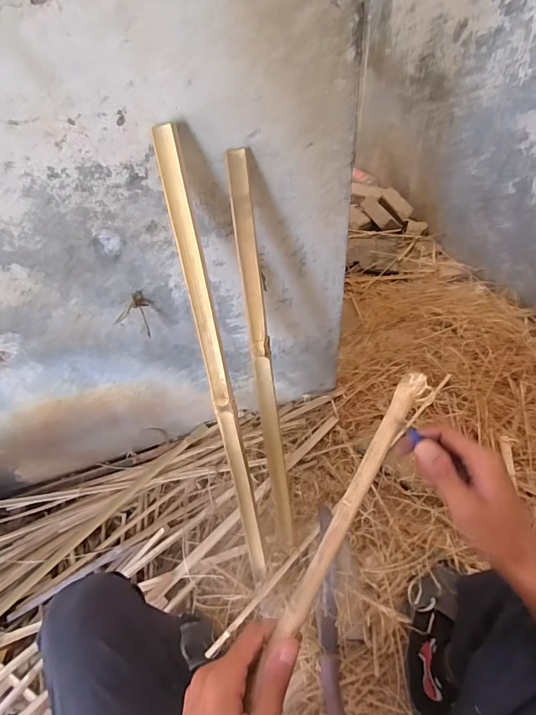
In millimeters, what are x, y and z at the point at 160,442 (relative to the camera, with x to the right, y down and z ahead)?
(-291, 231, 1069)

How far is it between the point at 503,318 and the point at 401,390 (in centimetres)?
102.2

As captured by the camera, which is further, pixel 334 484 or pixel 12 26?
pixel 334 484

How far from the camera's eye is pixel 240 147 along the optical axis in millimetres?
592

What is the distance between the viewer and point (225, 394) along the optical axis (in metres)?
0.71

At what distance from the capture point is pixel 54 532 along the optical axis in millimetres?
937

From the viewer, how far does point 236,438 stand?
741 mm

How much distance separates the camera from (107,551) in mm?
944

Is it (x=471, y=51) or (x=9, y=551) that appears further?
(x=471, y=51)

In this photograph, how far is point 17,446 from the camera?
0.94m

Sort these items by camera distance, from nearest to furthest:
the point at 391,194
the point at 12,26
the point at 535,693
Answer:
the point at 535,693 < the point at 12,26 < the point at 391,194

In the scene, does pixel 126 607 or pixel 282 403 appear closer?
pixel 126 607

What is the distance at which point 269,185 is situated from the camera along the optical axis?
2.148 feet

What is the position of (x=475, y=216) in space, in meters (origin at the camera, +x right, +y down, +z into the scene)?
(0.716, -0.488, 1.358)

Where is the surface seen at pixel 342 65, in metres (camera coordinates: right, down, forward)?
(0.104, -0.409, 0.552)

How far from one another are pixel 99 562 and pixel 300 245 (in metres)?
0.85

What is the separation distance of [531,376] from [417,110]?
1082mm

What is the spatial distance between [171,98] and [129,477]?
0.86m

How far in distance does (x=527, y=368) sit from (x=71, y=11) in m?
1.21

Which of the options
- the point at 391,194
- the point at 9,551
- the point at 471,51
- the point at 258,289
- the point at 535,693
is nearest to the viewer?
the point at 535,693

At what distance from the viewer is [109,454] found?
1061 millimetres

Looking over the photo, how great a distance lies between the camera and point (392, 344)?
1.28 metres

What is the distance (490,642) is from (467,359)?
2.731 ft
